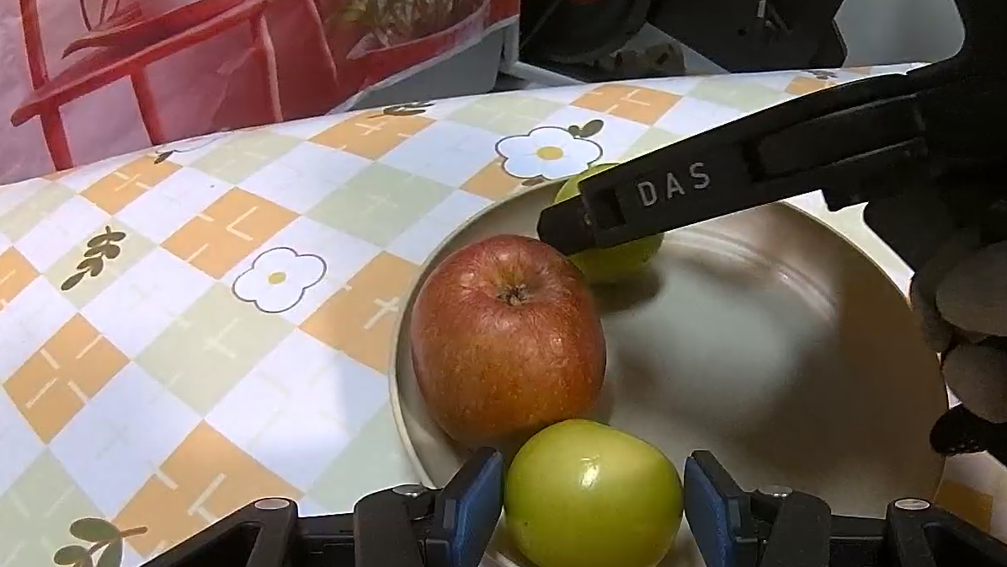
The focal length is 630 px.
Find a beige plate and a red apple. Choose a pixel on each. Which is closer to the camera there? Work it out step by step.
Beige plate: at (764, 343), depth ≈ 24.2 cm
Red apple: at (507, 332), depth ≈ 16.9 cm
Comparison: 16.9 < 24.2
Closer to the camera: red apple
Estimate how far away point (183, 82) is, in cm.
62.5
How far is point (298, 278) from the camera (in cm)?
25.3
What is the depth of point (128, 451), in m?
0.186
